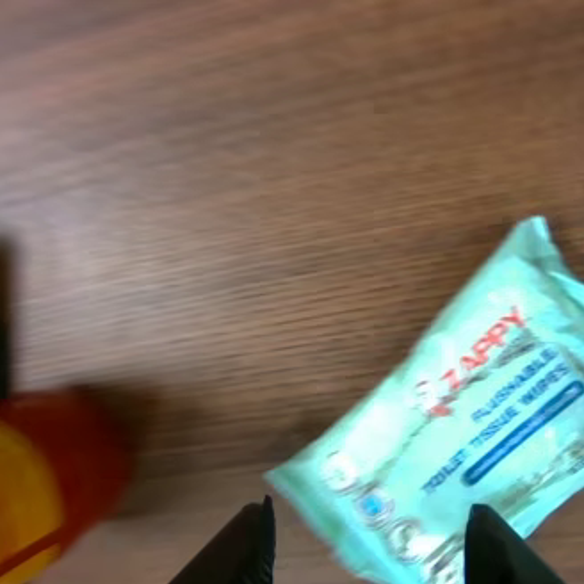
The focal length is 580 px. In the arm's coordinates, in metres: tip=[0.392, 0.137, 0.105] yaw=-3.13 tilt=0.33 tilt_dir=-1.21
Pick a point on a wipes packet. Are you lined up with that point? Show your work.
Wipes packet: at (529, 394)
Going straight down, the gripper lands at: (400, 403)
Error right in the image ≈ 0.038 m
Error up in the image ≈ 0.003 m
Image right, in the arm's axes = (cos(yaw), sin(yaw)) = (cos(-3.13), sin(-3.13)) = (-1.000, -0.012)
Image up, in the arm's axes = (-sin(yaw), cos(yaw)) = (0.012, -1.000)
Move = error right * image right + error up * image up = 0.038 * (-1.000, -0.012) + 0.003 * (0.012, -1.000) = (-0.038, -0.003) m
New position = tip + move = (0.392, 0.137) + (-0.038, -0.003) = (0.354, 0.134) m
Length of the move = sqrt((-0.038)^2 + (-0.003)^2) = 0.038 m
Lined up (within 0.02 m)? 0.038 >= 0.02, so no
